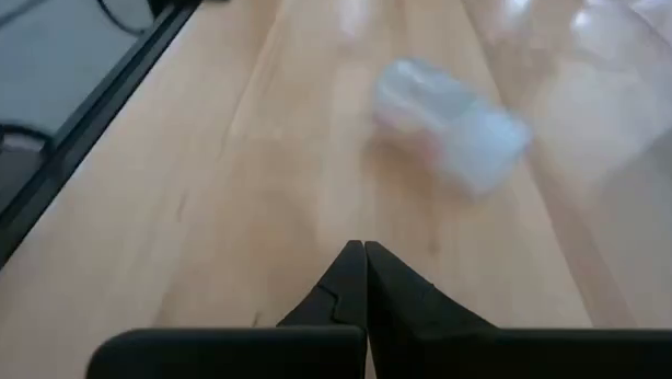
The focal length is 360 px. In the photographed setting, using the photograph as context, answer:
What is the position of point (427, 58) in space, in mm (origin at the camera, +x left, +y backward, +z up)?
(-57, -220, 81)

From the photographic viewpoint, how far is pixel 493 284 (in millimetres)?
120

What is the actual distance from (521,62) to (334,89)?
123 millimetres

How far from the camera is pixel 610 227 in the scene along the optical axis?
13.8 cm

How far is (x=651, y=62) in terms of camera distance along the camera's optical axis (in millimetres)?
230

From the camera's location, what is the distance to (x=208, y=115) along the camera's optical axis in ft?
0.572

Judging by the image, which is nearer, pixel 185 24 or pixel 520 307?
pixel 520 307

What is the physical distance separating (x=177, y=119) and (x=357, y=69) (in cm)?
10.4

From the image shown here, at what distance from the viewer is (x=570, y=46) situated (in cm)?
24.0

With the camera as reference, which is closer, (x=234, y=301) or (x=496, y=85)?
(x=234, y=301)

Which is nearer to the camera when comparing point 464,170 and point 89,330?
point 89,330

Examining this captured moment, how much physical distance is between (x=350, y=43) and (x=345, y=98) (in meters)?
0.062

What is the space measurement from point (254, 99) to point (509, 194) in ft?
0.428

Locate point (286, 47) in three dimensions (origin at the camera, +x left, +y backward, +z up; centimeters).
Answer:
(3.1, -22.3, 8.9)

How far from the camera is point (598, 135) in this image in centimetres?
17.7

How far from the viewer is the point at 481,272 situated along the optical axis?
0.402ft

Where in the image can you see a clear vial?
(452,124)

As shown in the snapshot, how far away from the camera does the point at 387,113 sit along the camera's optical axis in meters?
0.152
